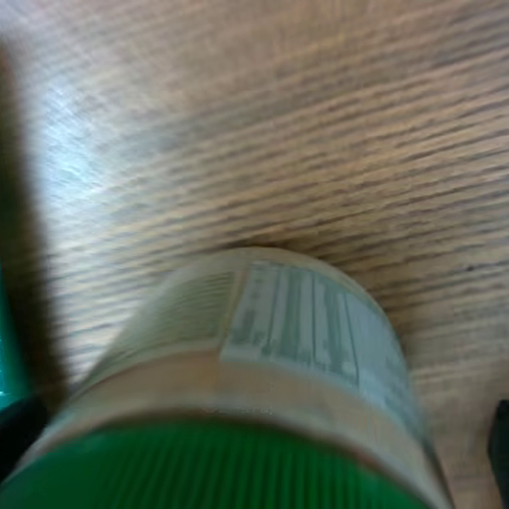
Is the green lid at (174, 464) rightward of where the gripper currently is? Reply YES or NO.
NO
